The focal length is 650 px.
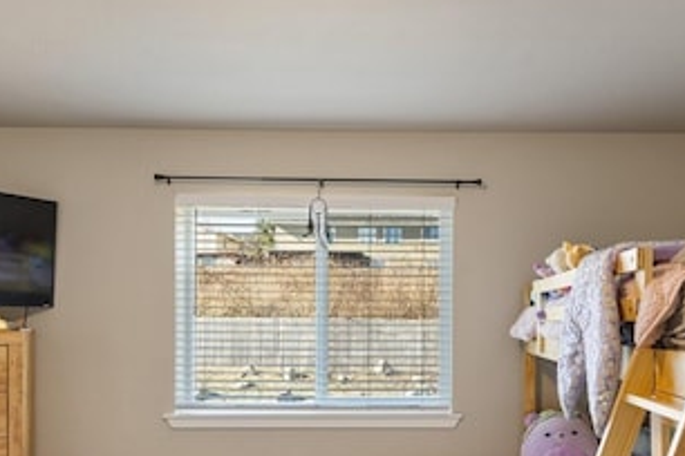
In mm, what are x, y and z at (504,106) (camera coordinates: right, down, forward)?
(733, -531, 2919)

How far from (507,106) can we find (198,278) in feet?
5.74

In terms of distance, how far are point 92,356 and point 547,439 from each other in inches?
89.2

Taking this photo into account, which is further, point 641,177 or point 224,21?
point 641,177

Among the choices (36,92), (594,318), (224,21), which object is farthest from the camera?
(36,92)

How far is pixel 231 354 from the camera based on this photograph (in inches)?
133

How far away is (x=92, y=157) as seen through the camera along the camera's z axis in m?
3.51

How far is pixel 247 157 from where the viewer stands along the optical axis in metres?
3.44

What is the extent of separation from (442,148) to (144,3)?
165 cm

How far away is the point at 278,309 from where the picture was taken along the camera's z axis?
11.1 feet

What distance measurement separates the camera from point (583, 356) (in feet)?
5.51

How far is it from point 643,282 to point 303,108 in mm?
1972

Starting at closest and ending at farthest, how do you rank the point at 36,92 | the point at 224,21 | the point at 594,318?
the point at 594,318 → the point at 224,21 → the point at 36,92

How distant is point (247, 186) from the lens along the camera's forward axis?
3.42 meters

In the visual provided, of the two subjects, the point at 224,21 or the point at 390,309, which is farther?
the point at 390,309

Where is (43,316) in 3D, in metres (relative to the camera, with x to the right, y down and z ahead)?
(-1.46, 0.46, 3.41)

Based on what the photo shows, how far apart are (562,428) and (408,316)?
965 millimetres

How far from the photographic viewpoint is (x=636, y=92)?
269 cm

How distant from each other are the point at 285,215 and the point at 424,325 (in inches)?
35.8

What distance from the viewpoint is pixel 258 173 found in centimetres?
342

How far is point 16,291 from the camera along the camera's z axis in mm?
3231

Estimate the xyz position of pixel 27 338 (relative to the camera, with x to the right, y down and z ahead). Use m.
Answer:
(-1.42, 0.53, 3.13)
